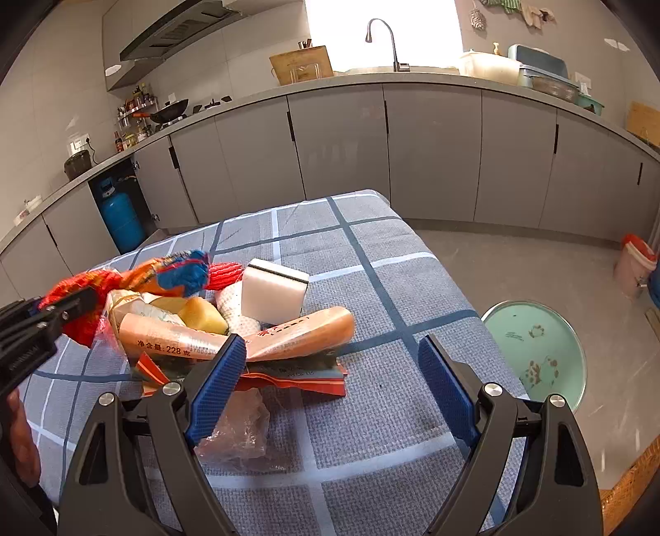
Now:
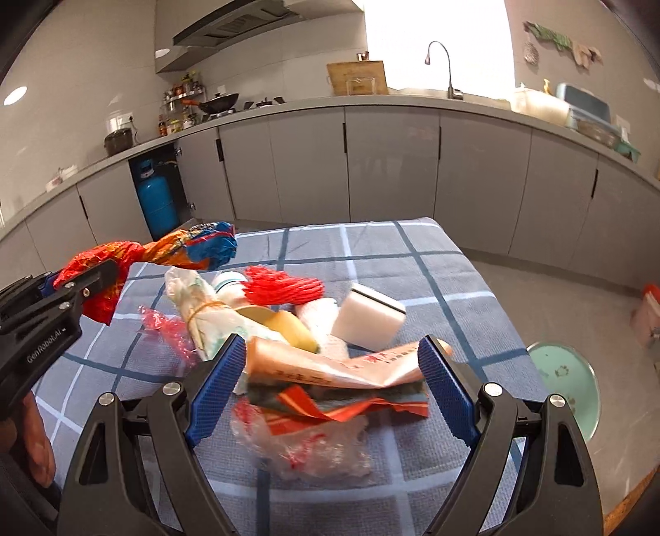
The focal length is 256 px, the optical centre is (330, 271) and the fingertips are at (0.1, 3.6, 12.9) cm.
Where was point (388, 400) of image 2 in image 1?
[272, 376]
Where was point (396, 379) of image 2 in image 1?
[266, 351]
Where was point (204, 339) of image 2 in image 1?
[122, 333]
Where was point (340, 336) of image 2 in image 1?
[250, 315]
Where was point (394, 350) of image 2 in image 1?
[288, 322]
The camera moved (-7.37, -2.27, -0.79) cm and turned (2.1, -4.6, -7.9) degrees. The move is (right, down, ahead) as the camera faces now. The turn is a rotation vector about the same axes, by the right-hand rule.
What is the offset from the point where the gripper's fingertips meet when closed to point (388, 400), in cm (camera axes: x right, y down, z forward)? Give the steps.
Same point in image 1: (272, 376)
Lens distortion: too large to triangulate
Estimated depth ≈ 15.5 cm
Right of the camera ≈ 4.0 cm
Down from the camera ≈ 8.9 cm
Offset = (right, down, depth) - fingertips = (4.0, 8.9, 15.5) - (0.1, 3.6, 12.9) = (3.9, 5.3, 2.6) cm
If I closed now, would that point be between the fingertips? no
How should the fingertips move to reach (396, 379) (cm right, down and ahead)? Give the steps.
Same point in image 1: (266, 351)
Lens distortion: too large to triangulate
Estimated depth ≈ 15.0 cm
Right of the camera ≈ 4.3 cm
Down from the camera ≈ 7.0 cm
Offset = (right, down, depth) - fingertips = (4.3, 7.0, 15.0) - (0.1, 3.6, 12.9) = (4.2, 3.4, 2.1) cm
If I closed now, would that point be between the fingertips? no
